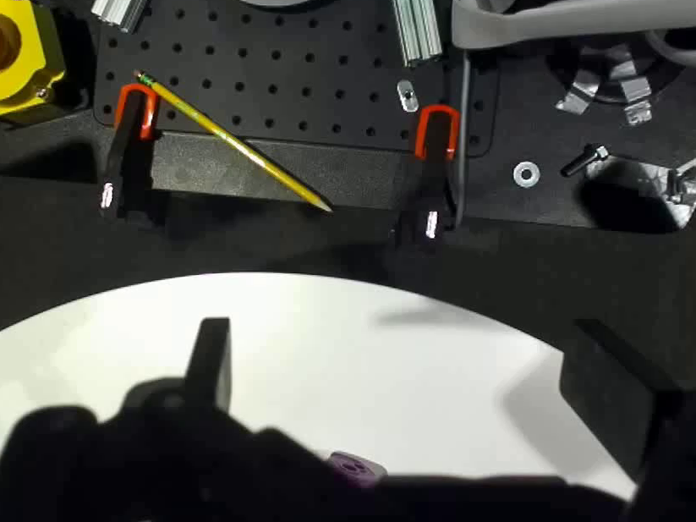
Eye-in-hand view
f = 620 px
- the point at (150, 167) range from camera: 48.8 centimetres
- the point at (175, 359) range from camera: 50.6 centimetres
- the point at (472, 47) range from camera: 43.5 centimetres
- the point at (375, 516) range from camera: 7.9 centimetres
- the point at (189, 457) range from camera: 9.9 centimetres
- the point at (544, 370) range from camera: 50.5 centimetres
